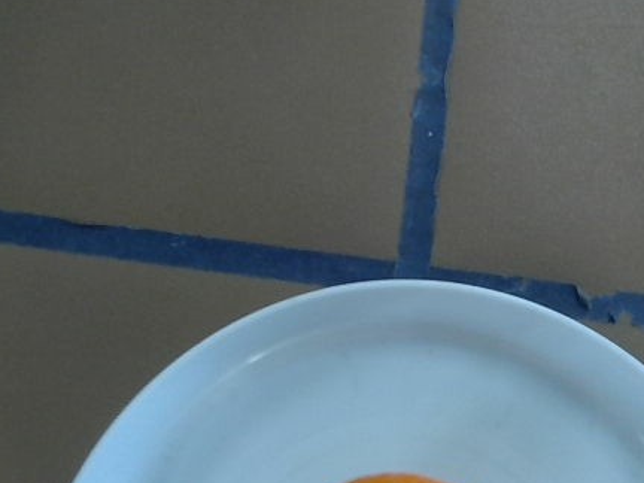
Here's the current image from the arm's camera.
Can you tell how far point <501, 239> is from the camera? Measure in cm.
20.7
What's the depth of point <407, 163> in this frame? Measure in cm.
21.3
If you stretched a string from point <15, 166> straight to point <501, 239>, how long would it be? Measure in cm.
15.2
